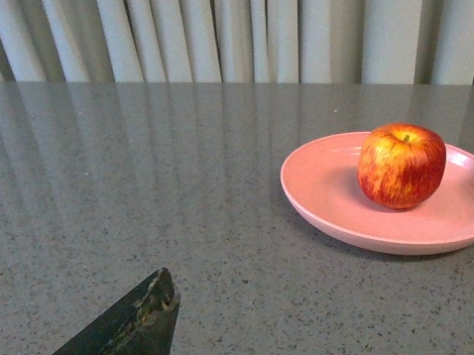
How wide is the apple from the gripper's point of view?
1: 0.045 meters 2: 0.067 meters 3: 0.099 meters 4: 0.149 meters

2

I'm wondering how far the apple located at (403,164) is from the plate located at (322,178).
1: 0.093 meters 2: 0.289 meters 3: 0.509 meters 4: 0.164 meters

1

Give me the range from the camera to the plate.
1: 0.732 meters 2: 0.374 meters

2

